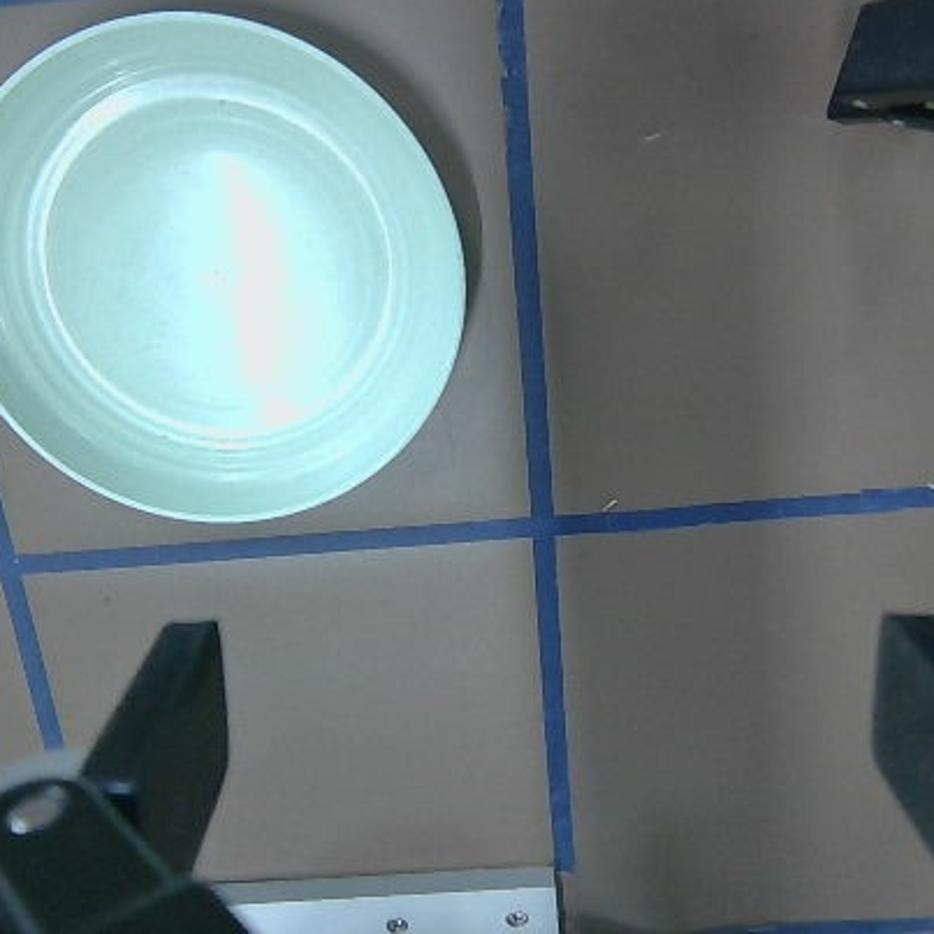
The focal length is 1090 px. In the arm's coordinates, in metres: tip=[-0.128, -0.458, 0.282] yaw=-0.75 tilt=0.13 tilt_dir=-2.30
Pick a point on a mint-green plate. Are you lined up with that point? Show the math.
Mint-green plate: pixel (202, 251)
Going straight down, the gripper lands at: (512, 234)
Error right in the image ≈ -0.120 m
Error up in the image ≈ -0.003 m
Image right, in the arm's axes = (cos(yaw), sin(yaw)) = (cos(-0.75), sin(-0.75)) = (0.732, -0.682)
Image up, in the arm's axes = (-sin(yaw), cos(yaw)) = (0.682, 0.732)
Move = error right × image right + error up × image up = -0.120 × (0.732, -0.682) + (-0.003) × (0.682, 0.732) = (-0.090, 0.080) m
Goal = tip + move = (-0.128, -0.458) + (-0.090, 0.080) = (-0.218, -0.378) m
Distance to move = √((-0.090)² + 0.080²) = 0.120 m
Lined up (within 0.02 m)? 0.120 ≥ 0.02, so no
